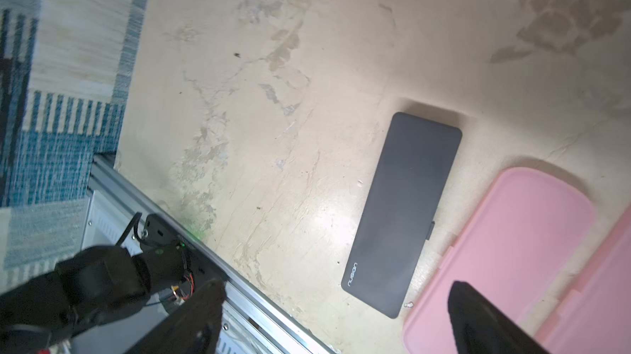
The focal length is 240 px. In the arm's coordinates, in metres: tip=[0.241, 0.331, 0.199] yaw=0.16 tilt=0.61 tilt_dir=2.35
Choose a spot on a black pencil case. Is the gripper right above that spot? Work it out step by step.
Black pencil case: at (403, 208)
Where the gripper would land: (398, 217)
Error right in the image ≈ 0.006 m
Error up in the image ≈ 0.009 m
Image right, in the arm's axes = (cos(yaw), sin(yaw)) = (cos(0.16), sin(0.16)) = (0.987, 0.159)
Image up, in the arm's axes = (-sin(yaw), cos(yaw)) = (-0.159, 0.987)
Move = error right × image right + error up × image up = 0.006 × (0.987, 0.159) + 0.009 × (-0.159, 0.987) = (0.004, 0.010) m
Target = tip + move = (0.241, 0.331) + (0.004, 0.010) = (0.245, 0.341) m
Length of the move = √(0.004² + 0.010²) = 0.011 m
Lined up (within 0.02 m)? 0.011 < 0.02, so yes
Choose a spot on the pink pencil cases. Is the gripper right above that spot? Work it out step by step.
Pink pencil cases: at (507, 245)
Where the gripper would land: (398, 217)
Error right in the image ≈ 0.102 m
Error up in the image ≈ -0.022 m
Image right, in the arm's axes = (cos(yaw), sin(yaw)) = (cos(0.16), sin(0.16)) = (0.987, 0.159)
Image up, in the arm's axes = (-sin(yaw), cos(yaw)) = (-0.159, 0.987)
Move = error right × image right + error up × image up = 0.102 × (0.987, 0.159) + (-0.022) × (-0.159, 0.987) = (0.104, -0.005) m
Target = tip + move = (0.241, 0.331) + (0.104, -0.005) = (0.345, 0.326) m
Length of the move = √(0.104² + (-0.005)²) = 0.104 m
Lined up (within 0.02 m)? 0.104 ≥ 0.02, so no
